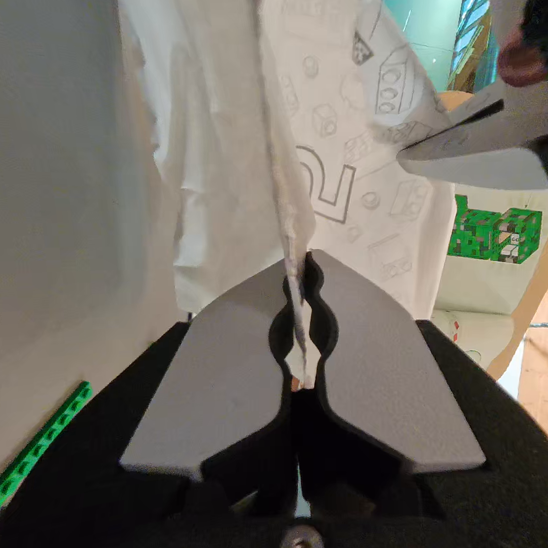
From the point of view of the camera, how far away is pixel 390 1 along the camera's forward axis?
445.4cm

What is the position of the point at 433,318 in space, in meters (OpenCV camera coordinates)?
(0.167, 0.047, 0.376)

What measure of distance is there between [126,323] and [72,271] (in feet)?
0.211

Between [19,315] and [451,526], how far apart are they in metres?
0.151

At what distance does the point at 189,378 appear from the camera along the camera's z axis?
0.081 metres

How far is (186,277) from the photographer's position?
6.26 inches

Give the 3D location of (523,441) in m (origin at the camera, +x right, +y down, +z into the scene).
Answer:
(0.045, 0.030, 0.062)

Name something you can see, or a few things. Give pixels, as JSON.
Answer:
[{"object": "long green studded strip", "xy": [31, 452]}]

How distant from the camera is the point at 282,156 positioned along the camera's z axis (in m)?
0.110

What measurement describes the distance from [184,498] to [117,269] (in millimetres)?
164

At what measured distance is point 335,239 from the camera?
135 millimetres

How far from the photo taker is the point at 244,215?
0.125 meters

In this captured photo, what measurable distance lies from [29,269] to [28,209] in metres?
0.022

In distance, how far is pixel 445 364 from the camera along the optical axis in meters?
0.079

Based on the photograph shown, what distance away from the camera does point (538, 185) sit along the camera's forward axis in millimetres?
84
